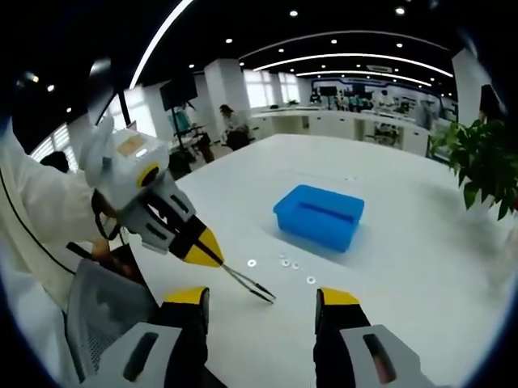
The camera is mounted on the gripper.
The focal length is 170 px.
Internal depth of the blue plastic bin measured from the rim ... 1.9 inches
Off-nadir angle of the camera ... 60 degrees
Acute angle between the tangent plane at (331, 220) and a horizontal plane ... 1 degree
